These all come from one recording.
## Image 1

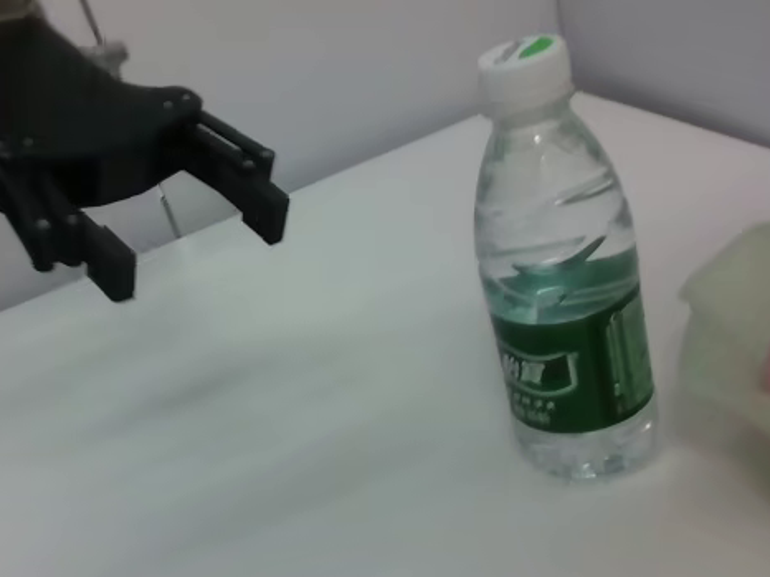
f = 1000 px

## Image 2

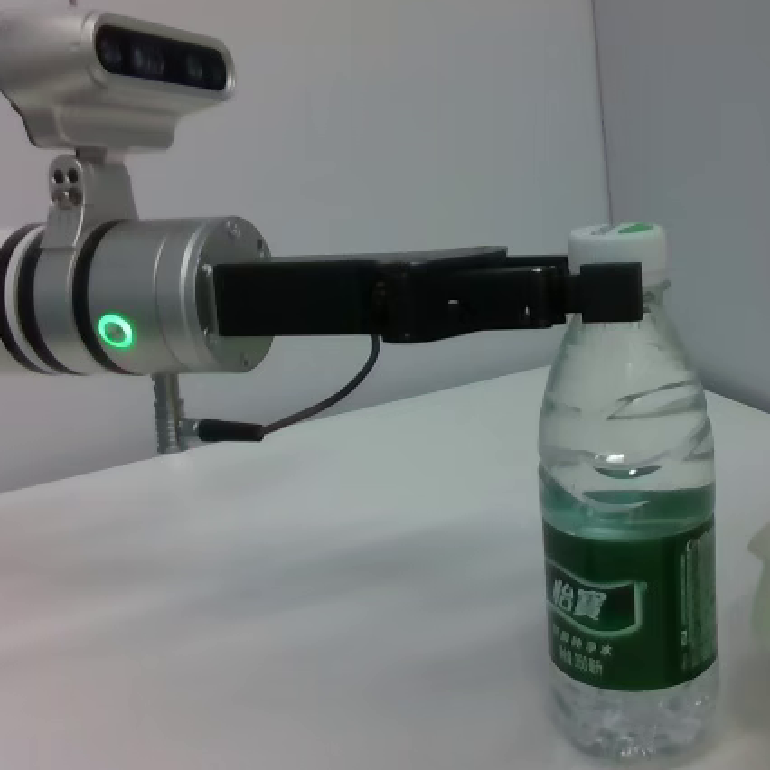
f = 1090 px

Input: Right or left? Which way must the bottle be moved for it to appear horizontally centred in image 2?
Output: left
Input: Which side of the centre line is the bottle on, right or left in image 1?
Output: right
